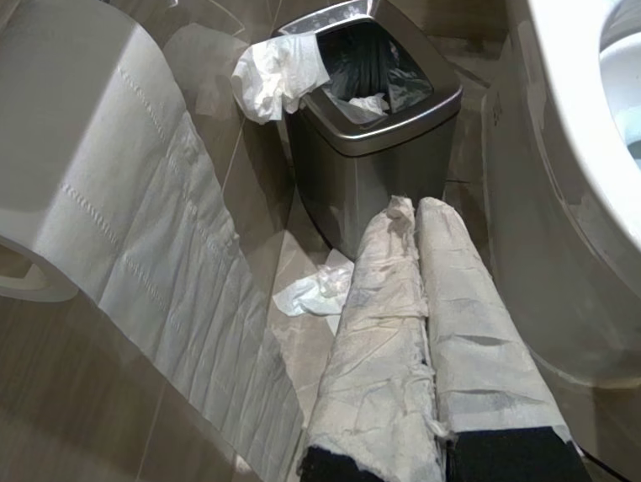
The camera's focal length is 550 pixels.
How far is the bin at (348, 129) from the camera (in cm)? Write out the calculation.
Actual span ~ 20.8 cm
Edges: (289, 141), (459, 109)
Span in pixels = sqrt((459 - 289)**2 + (141 - 109)**2) = 173 px
Depth = focal length * actual span / span in pixels = 550 * 20.8 / 173 = 66.1 cm
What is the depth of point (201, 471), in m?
0.583
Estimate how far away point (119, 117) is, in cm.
19.7
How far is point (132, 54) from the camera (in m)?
0.202
